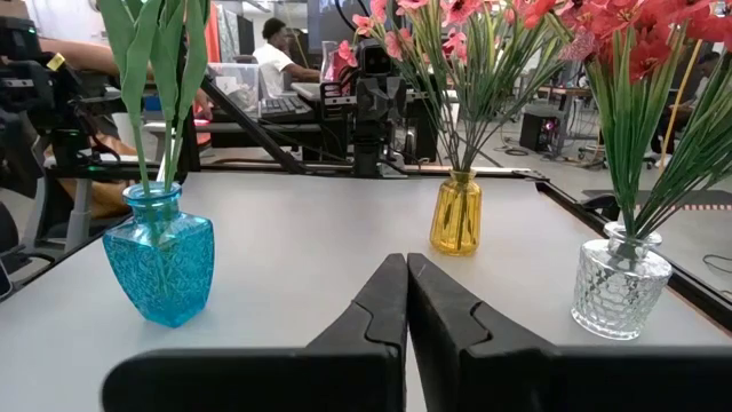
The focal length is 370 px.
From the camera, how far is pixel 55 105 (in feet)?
2.256

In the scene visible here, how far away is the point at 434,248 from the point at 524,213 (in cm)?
22.5

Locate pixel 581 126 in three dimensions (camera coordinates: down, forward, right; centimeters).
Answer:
(-106.1, 481.3, 276.5)

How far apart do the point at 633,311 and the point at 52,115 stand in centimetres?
95.6

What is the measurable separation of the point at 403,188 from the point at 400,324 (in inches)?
26.73

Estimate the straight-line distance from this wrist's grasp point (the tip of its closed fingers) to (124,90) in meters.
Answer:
0.271

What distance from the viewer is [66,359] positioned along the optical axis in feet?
1.018

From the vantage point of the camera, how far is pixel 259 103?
4.022ft

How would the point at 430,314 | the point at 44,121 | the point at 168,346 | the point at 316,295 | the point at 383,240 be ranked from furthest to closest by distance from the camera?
the point at 44,121 → the point at 383,240 → the point at 316,295 → the point at 168,346 → the point at 430,314

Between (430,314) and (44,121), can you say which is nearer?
(430,314)

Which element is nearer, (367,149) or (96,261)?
(96,261)

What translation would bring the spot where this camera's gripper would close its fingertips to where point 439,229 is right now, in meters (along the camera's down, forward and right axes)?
(0.011, 0.385, 0.082)

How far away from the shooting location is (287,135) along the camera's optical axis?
3.719 ft

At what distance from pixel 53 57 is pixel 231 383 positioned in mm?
887

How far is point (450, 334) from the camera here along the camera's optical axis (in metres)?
0.065

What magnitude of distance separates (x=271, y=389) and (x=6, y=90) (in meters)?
0.876

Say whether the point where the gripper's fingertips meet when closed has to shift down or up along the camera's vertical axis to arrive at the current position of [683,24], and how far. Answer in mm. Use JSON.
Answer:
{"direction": "up", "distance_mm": 141}

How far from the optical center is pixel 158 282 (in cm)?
32.5

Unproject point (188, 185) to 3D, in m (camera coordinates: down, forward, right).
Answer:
(-0.042, 0.720, -0.356)

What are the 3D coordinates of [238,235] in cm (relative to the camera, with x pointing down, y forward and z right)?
(4.0, 53.2, -18.9)

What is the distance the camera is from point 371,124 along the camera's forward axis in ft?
2.409

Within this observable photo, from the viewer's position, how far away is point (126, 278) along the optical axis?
332mm

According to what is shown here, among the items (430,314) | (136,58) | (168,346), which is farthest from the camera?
(168,346)

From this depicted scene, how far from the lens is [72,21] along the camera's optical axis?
116.99 inches

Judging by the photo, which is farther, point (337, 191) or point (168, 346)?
point (337, 191)

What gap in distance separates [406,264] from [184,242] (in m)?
0.291

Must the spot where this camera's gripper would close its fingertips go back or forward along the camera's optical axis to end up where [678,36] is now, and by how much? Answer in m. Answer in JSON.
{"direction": "forward", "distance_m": 0.139}
